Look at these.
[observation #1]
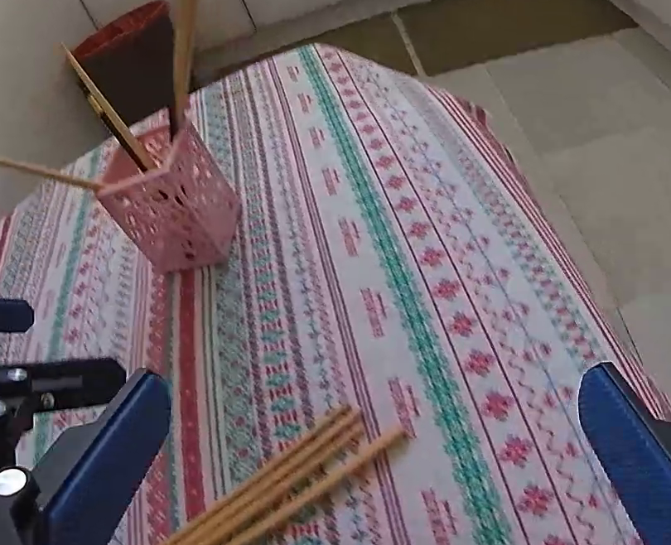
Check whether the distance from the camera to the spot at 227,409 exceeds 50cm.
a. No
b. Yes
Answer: a
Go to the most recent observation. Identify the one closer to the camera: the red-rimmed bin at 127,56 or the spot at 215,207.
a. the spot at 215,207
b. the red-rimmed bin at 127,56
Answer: a
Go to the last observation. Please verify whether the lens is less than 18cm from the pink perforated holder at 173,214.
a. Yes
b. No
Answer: b
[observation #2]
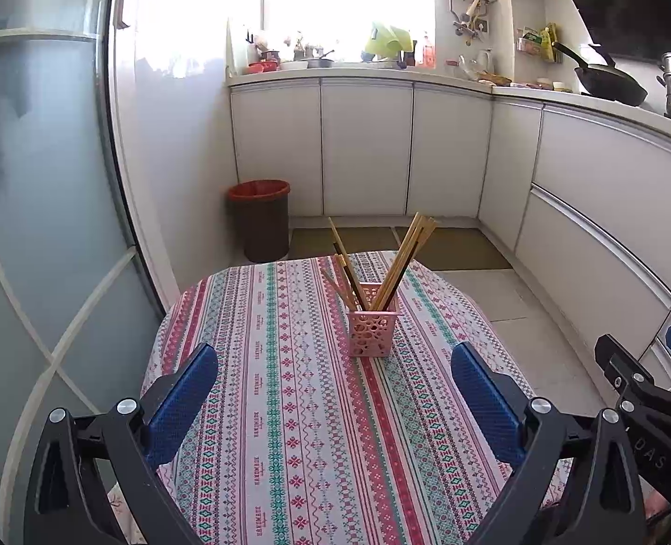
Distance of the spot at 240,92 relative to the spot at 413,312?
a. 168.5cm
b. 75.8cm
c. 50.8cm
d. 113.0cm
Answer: d
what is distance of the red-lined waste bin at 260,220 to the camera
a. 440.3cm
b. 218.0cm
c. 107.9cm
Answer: c
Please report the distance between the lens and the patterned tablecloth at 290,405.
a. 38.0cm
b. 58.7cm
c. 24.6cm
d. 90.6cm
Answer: a
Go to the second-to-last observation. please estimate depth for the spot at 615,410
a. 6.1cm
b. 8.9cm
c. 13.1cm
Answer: b
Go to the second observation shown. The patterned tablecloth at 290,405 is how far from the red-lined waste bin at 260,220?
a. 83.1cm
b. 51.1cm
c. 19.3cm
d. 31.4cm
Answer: a
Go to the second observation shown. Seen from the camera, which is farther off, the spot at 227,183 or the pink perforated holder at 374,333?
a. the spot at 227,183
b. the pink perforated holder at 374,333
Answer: a
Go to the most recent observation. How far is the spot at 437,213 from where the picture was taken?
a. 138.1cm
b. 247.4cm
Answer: a
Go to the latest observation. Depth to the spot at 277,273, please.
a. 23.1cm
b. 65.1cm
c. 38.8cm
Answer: b
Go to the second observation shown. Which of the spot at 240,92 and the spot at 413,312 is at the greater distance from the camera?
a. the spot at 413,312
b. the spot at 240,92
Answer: b
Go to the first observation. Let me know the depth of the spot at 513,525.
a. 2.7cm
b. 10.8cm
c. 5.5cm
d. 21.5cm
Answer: d
